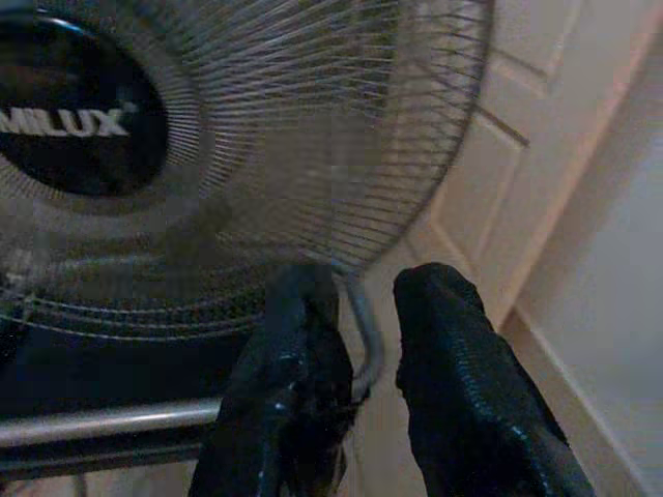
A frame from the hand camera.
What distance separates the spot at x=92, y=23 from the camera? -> 0.158 metres
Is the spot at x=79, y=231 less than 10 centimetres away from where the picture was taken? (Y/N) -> N
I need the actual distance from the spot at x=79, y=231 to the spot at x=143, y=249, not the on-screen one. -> 0.035 metres
